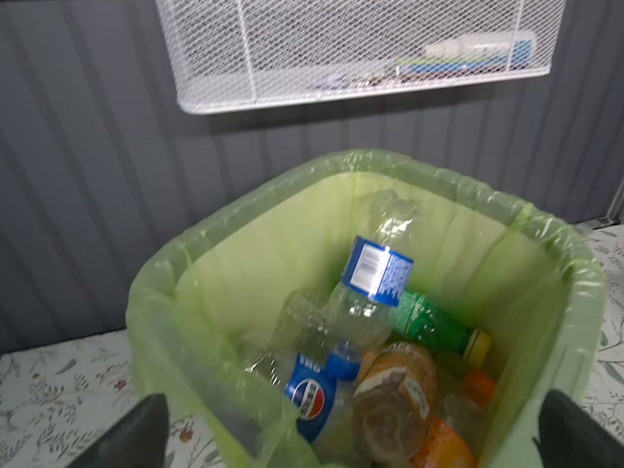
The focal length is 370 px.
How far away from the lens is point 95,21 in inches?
15.53

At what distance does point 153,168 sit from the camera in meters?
0.500

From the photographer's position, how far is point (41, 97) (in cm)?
43.0

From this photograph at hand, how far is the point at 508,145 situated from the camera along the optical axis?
585 mm

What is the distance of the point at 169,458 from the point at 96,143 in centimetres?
35.8

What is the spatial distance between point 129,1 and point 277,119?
19.4cm

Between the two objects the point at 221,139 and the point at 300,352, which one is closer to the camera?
the point at 300,352

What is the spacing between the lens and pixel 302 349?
0.354 metres

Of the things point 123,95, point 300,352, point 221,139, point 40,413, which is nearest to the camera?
point 300,352

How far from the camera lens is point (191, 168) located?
51.0cm

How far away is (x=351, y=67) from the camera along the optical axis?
0.376 meters

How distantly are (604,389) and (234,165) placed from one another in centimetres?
56.6

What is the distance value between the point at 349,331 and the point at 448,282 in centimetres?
11.0

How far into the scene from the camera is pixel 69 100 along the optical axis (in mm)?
435

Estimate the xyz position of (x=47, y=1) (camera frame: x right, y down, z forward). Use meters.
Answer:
(-0.256, -0.214, 0.378)

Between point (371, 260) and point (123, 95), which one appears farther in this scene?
point (123, 95)

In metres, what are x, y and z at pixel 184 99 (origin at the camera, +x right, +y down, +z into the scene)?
(-0.111, -0.112, 0.336)

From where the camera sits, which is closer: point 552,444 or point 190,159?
point 552,444

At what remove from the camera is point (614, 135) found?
61.5 centimetres

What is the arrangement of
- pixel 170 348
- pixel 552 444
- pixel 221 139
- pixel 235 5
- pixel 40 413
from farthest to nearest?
pixel 40 413 → pixel 221 139 → pixel 235 5 → pixel 170 348 → pixel 552 444

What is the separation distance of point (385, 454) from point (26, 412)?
0.492 meters

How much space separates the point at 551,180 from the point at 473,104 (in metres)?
0.254

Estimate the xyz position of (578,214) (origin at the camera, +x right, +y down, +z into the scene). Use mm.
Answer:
(556, -37, 723)
